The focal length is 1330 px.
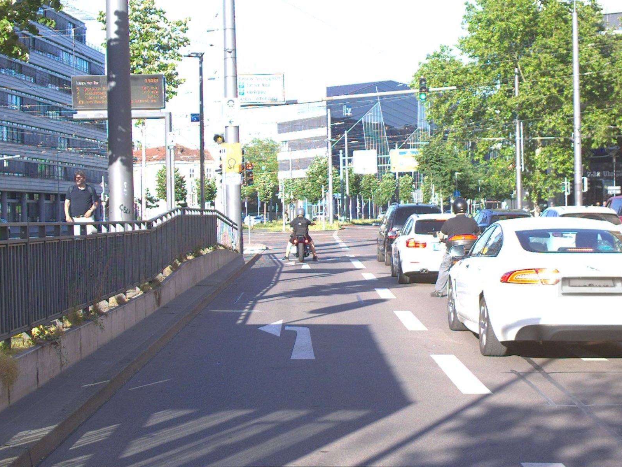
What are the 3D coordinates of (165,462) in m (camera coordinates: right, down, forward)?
(-0.88, 1.38, 8.09)

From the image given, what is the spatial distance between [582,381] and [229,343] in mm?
4799

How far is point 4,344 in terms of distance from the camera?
9510mm

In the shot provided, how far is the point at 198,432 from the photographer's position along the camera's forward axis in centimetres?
924

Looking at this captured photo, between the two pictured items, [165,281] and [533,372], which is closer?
[533,372]

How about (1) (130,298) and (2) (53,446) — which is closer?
(2) (53,446)

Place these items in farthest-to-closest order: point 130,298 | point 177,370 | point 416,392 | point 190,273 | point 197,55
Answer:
point 197,55 → point 190,273 → point 130,298 → point 177,370 → point 416,392

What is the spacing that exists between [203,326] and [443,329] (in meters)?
3.16

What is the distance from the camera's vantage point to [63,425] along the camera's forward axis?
8.80 meters

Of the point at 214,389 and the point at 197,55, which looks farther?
the point at 197,55

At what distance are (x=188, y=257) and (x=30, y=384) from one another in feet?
42.2

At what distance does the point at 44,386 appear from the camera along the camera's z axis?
10282mm

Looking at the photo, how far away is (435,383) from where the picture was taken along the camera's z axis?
11910 mm

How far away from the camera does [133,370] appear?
1184 centimetres

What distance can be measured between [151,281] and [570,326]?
694 cm

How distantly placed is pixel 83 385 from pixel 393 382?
9.36 feet

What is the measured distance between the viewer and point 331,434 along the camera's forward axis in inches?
364

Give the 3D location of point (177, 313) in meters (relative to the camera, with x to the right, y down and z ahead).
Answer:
(-1.84, 1.09, 18.33)

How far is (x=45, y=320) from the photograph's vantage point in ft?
36.4

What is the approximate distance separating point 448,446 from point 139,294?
898 centimetres

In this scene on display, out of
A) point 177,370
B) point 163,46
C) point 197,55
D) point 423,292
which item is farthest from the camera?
point 197,55

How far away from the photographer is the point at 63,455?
27.3 feet

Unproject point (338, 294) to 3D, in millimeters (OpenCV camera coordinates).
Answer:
(505, 1114, 24531)
